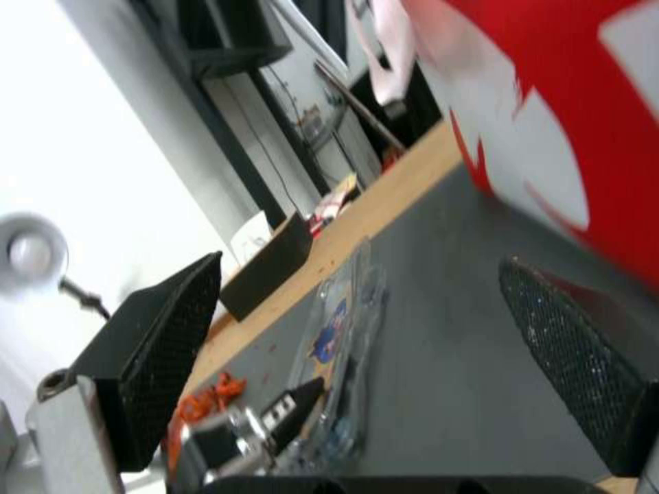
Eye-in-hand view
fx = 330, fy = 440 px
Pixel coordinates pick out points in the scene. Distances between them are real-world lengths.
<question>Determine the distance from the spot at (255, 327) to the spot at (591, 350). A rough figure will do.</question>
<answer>67 cm</answer>
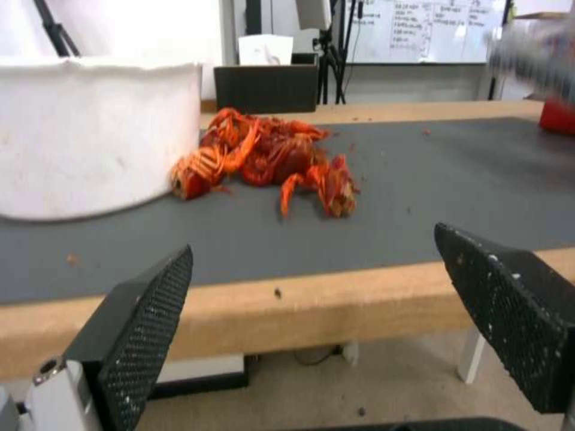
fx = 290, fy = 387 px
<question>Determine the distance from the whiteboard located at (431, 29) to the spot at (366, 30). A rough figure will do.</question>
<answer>61 cm</answer>
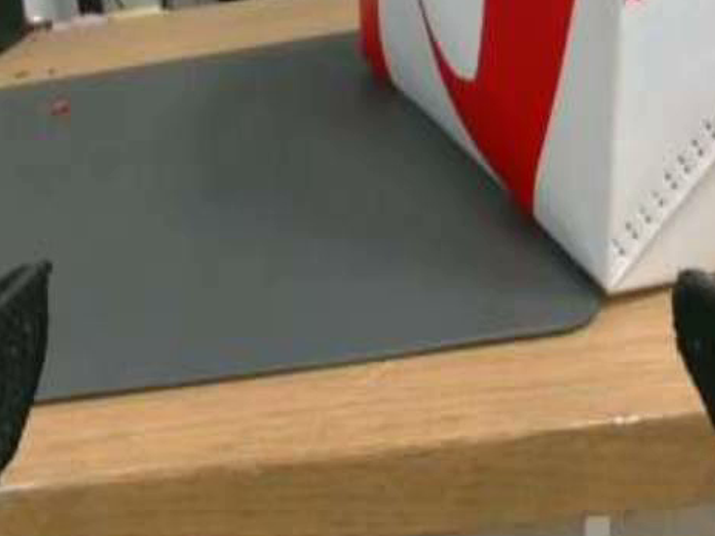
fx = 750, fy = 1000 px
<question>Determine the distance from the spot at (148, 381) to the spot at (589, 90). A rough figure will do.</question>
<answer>14 cm</answer>
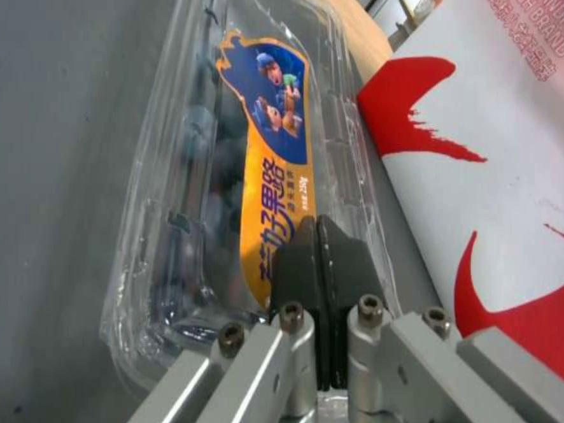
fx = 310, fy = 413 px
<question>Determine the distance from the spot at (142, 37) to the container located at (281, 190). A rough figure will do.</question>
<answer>10 cm</answer>
